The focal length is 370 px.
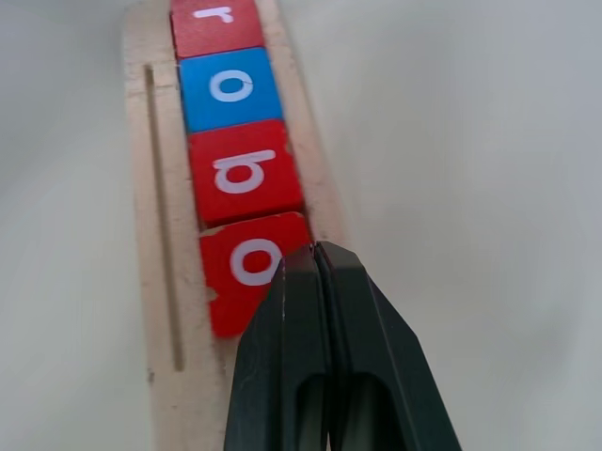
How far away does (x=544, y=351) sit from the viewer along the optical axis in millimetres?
103

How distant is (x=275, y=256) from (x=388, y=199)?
0.04m

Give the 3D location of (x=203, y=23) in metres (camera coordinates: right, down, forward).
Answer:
(-0.034, -0.075, 0.136)

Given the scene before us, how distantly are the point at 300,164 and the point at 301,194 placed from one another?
12 mm

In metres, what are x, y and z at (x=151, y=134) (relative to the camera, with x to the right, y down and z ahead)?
(-0.048, -0.030, 0.122)

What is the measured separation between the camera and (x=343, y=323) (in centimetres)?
6.4

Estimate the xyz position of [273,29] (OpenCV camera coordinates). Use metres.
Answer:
(-0.008, -0.074, 0.138)

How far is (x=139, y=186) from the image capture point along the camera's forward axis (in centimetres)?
11.6

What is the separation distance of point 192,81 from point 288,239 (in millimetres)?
67

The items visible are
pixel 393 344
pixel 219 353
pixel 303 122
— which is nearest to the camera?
pixel 393 344

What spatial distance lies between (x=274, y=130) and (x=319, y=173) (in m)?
0.02

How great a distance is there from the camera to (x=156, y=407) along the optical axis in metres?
0.09

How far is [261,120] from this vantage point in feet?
0.40

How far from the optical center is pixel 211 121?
12.2cm

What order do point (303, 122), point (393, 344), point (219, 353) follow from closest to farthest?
point (393, 344), point (219, 353), point (303, 122)

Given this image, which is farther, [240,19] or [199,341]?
[240,19]

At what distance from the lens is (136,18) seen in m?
0.14

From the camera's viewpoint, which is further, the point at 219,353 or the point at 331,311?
the point at 219,353

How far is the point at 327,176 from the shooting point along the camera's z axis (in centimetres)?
11.9

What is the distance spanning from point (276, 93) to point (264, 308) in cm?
8.2

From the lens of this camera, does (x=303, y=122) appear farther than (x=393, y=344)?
Yes

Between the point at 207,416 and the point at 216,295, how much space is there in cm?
3.0

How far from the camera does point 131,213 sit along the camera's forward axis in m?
0.12
